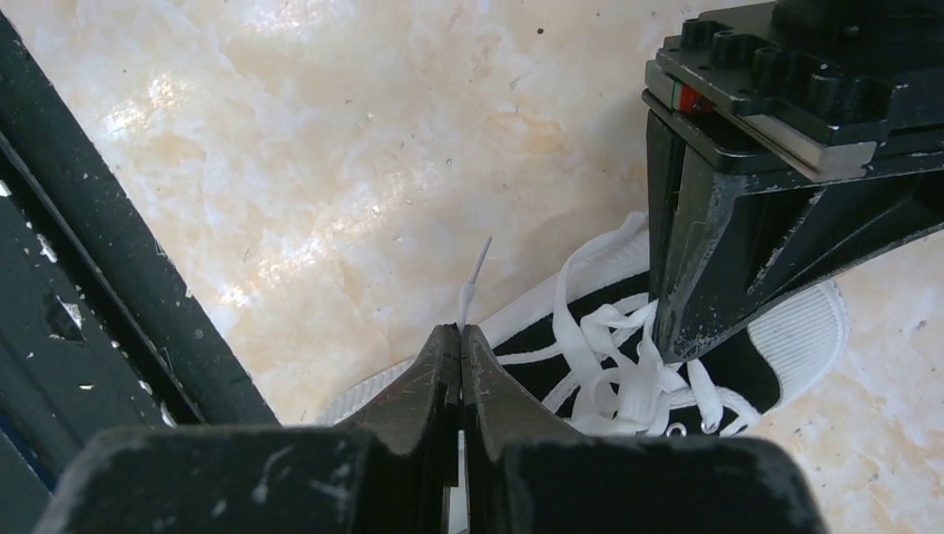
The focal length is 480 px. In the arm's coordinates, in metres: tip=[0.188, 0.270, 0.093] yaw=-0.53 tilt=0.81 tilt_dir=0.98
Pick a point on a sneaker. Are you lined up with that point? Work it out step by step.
Sneaker: pixel (568, 336)
Where the gripper would land if lowered straight down: (450, 302)
Error right in the image ~ 0.038 m
Error up in the image ~ -0.003 m
Image right, in the arm's axes = (cos(yaw), sin(yaw)) = (cos(-0.53), sin(-0.53)) = (0.863, -0.506)
Image up, in the arm's axes = (-sin(yaw), cos(yaw)) = (0.506, 0.863)
Move = error right * image right + error up * image up = 0.038 * (0.863, -0.506) + (-0.003) * (0.506, 0.863) = (0.031, -0.022) m
Goal = tip + move = (0.188, 0.270) + (0.031, -0.022) = (0.219, 0.248) m
Length of the move = sqrt(0.031**2 + (-0.022)**2) = 0.038 m
Lined up (within 0.02 m)? 0.038 >= 0.02, so no
